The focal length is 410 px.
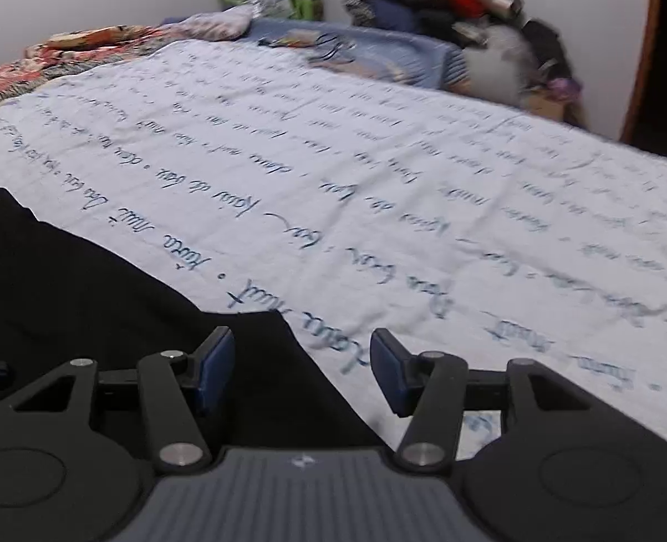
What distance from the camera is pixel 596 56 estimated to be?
1876 millimetres

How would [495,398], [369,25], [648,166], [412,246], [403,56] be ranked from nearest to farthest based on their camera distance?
[495,398] → [412,246] → [648,166] → [403,56] → [369,25]

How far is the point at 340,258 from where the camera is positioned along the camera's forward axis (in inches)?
10.30

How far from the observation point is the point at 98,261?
227 millimetres

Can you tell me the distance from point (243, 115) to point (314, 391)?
39.5 cm

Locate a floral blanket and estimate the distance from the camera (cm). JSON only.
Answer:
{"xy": [37, 67], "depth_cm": 92.6}

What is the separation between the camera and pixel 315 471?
0.184ft

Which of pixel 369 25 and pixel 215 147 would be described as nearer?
pixel 215 147

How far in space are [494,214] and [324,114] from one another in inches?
10.40

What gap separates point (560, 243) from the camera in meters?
0.288

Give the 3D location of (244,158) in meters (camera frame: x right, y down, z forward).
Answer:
(-0.082, -0.104, 0.367)

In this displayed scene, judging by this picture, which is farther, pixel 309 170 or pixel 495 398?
pixel 309 170

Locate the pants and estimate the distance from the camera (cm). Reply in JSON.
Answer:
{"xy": [55, 294], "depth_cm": 20.7}

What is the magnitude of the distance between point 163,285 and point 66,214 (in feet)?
0.476

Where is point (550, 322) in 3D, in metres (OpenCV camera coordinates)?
(0.130, 0.033, 0.222)

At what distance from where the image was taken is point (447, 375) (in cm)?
8.7

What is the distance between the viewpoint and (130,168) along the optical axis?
0.344 m

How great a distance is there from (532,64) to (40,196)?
2319 mm

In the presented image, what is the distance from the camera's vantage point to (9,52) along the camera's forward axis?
1.441 m

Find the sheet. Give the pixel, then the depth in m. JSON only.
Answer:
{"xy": [426, 194], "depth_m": 0.333}
